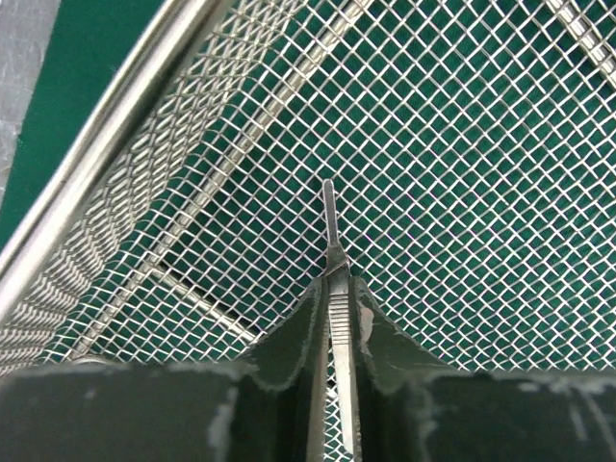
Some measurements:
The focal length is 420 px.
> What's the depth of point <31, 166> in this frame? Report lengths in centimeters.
14.7
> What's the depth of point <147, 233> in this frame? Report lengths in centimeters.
15.1
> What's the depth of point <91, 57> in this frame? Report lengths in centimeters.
13.1
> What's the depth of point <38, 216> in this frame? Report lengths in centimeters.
7.8
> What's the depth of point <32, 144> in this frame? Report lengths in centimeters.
14.4
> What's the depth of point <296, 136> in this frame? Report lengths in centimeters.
13.3
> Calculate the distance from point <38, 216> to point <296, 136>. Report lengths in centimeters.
7.6
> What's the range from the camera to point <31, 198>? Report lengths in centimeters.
15.2
